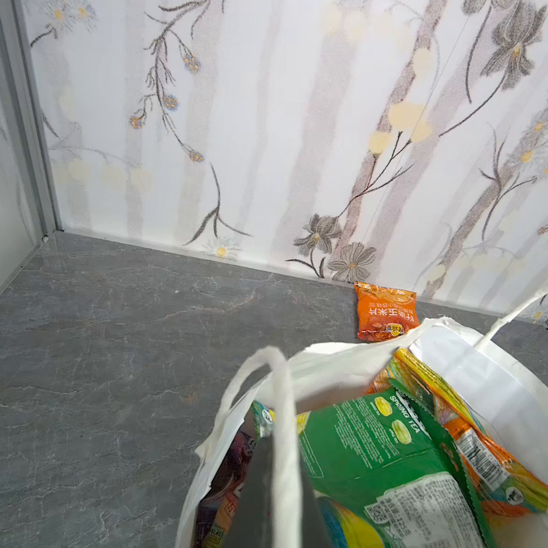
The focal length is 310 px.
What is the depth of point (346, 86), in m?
0.49
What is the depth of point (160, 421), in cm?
37.4
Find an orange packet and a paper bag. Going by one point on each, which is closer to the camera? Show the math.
Orange packet: pixel (383, 316), depth ~ 58.7 cm
Paper bag: pixel (499, 384), depth ~ 23.8 cm
Comparison: 23.8 < 58.7
Closer to the camera: paper bag
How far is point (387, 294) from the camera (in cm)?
63.4
